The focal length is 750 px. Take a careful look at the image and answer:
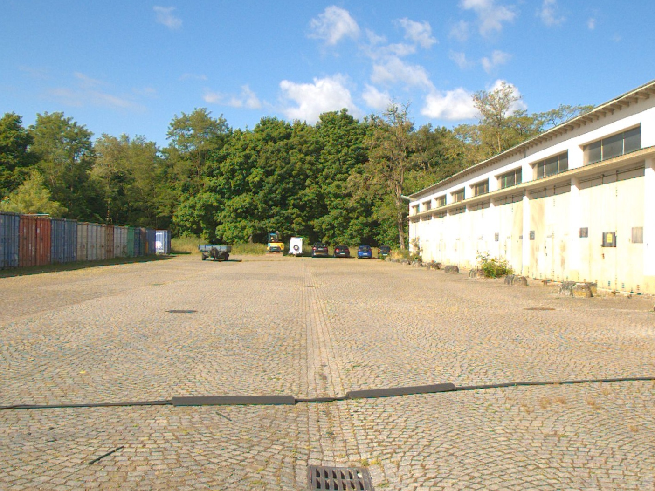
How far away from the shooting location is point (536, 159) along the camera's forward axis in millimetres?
31610

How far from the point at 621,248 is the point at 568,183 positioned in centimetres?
533

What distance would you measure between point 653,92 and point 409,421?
17405mm

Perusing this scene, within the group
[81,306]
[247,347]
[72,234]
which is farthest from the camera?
[72,234]

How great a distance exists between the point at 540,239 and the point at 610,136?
7.78m

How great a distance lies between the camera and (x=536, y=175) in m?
33.1

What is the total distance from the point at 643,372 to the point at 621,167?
644 inches

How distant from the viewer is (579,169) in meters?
26.0

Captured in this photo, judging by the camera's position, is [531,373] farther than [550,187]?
No

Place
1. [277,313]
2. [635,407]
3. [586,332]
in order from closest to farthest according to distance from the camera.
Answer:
1. [635,407]
2. [586,332]
3. [277,313]

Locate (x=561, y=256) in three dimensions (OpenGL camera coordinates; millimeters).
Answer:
(9058, -423, -29028)

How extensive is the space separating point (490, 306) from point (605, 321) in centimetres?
398

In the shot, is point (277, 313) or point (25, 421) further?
point (277, 313)

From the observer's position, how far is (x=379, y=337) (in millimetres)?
12569

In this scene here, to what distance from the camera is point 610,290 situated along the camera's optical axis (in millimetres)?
23892

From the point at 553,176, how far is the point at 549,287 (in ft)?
16.1

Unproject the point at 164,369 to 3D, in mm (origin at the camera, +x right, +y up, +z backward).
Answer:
(-1948, -1412, -9011)

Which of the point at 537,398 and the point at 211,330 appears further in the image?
the point at 211,330

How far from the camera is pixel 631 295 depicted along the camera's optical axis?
20.7 metres

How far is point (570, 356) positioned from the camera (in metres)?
10.0

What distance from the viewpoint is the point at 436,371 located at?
9267 mm

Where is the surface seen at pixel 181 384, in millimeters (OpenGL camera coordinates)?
(-1559, -1413, -8012)

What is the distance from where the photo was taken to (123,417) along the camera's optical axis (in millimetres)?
6577
